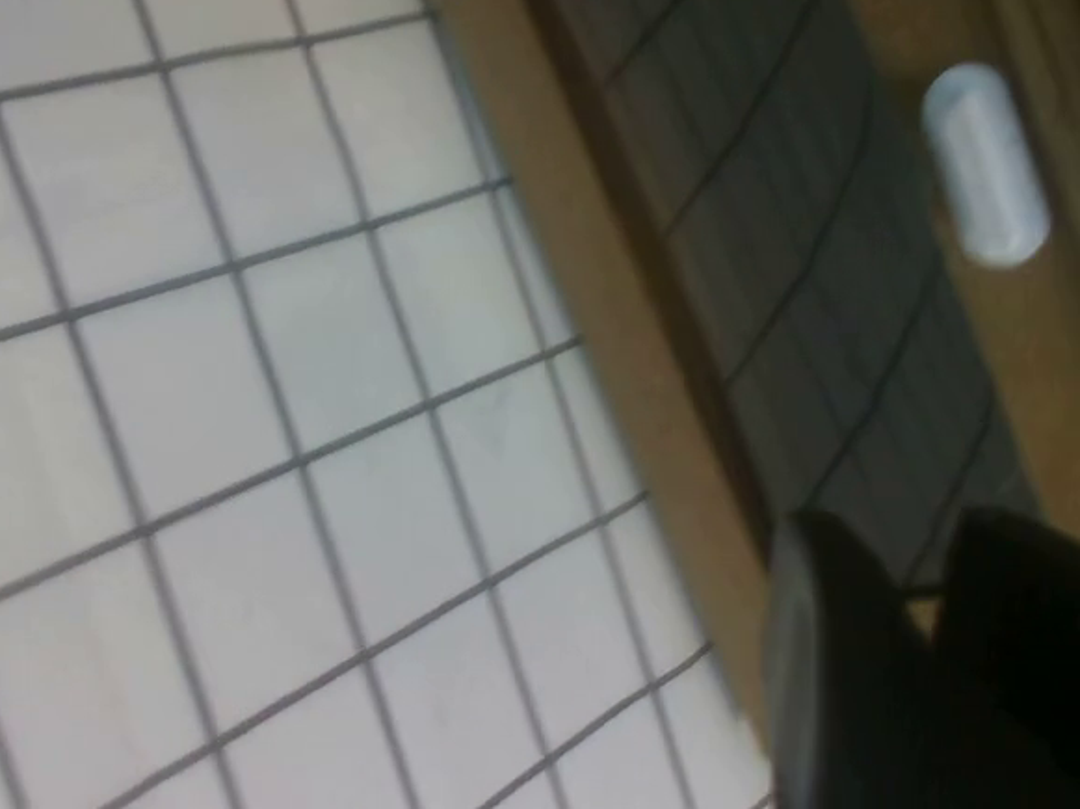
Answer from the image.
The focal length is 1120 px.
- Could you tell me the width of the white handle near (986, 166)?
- Approximately 1.8 centimetres
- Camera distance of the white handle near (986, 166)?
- Approximately 21.4 centimetres
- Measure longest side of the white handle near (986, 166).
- Approximately 4.0 centimetres
